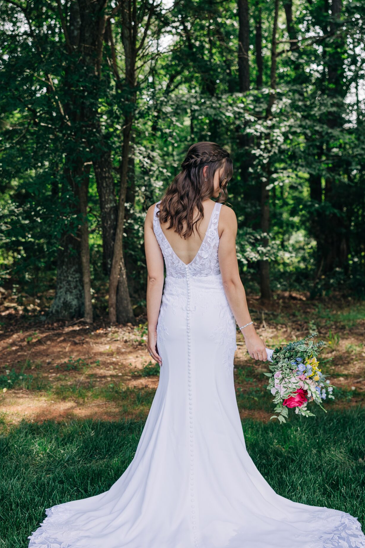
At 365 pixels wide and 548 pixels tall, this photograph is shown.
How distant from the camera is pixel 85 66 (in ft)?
28.2

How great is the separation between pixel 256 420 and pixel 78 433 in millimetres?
1832

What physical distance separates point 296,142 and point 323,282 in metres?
4.32

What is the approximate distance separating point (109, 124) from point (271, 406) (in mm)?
5379

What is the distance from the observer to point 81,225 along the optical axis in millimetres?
9599

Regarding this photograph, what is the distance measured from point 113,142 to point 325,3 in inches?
310

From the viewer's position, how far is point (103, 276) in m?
13.3

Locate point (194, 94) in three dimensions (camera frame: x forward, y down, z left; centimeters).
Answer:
(1011, -318, -21)

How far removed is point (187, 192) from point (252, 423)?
3.10m

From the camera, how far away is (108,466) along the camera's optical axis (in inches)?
179

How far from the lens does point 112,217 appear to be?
10.5 meters

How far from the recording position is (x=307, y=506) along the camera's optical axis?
12.0 ft

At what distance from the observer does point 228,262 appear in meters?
3.33

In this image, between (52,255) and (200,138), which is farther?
(200,138)

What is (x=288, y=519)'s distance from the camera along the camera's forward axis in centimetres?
345

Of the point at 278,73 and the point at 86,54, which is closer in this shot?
the point at 86,54

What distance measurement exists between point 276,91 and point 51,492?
28.1 ft

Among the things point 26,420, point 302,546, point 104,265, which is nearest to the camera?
point 302,546

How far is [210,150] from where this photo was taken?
3.28 m

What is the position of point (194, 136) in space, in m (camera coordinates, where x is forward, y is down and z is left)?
(13.36, -3.22, -0.29)

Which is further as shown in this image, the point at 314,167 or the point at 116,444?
the point at 314,167

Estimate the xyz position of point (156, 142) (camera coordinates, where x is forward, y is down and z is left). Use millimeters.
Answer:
(11841, -2732, 547)

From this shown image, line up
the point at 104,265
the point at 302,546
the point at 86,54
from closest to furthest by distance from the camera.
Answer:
the point at 302,546 < the point at 86,54 < the point at 104,265
